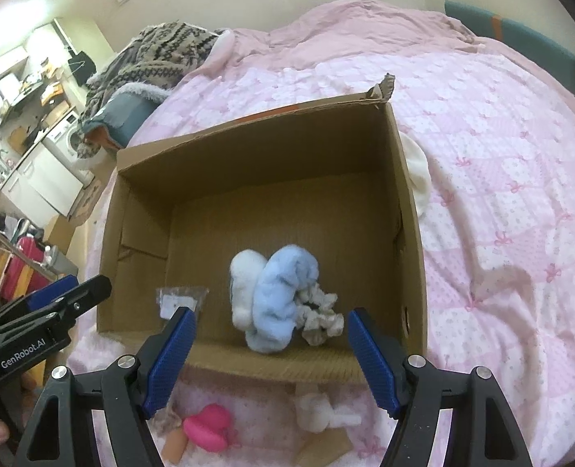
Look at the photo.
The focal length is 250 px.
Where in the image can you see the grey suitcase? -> This image doesn't seem to have a grey suitcase in it.
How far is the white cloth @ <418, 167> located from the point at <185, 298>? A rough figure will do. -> I'd say 32 cm.
